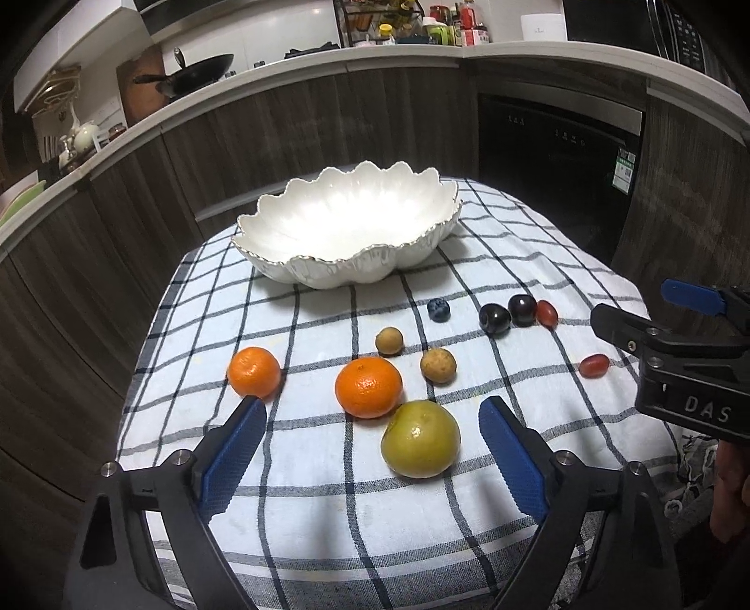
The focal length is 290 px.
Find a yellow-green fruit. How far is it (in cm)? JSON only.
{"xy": [421, 438], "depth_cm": 14.3}
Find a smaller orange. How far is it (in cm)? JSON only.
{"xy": [254, 372], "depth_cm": 20.9}
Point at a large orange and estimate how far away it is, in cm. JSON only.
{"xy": [369, 386], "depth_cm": 18.2}
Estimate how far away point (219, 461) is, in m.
0.068
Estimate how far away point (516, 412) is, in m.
0.183
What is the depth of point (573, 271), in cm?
27.2
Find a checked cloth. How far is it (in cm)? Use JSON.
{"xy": [328, 516], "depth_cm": 15.2}
